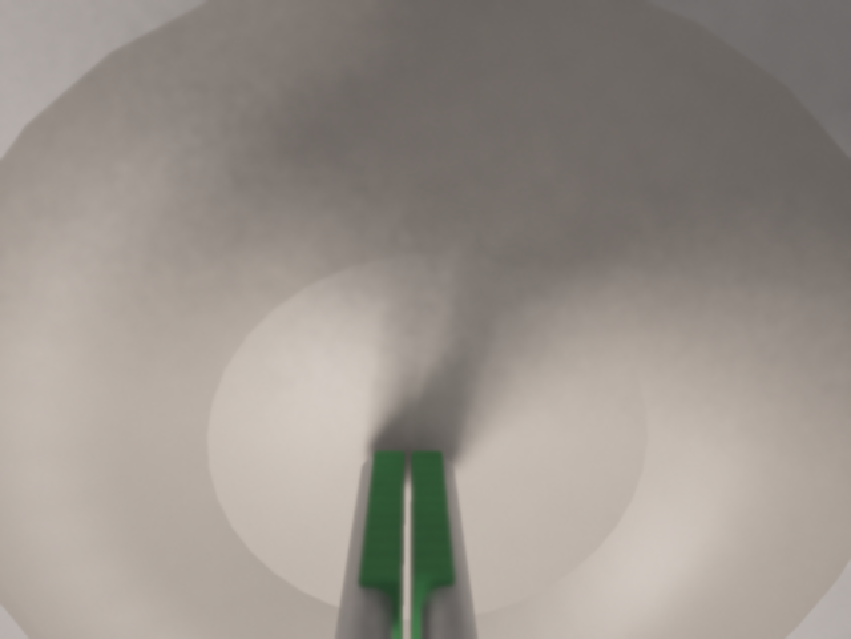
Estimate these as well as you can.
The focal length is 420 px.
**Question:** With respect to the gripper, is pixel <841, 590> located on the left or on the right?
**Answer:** Right.

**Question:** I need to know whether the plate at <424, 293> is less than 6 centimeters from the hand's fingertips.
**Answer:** Yes.

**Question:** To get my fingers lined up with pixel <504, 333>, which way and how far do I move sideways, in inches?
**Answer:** Right: 0.7 inches.

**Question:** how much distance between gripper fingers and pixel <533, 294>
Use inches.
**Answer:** 1.6 inches.

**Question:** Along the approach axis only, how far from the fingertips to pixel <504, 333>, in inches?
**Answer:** 0.2 inches.

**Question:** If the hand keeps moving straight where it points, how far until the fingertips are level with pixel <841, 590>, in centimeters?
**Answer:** 0.7 centimeters.

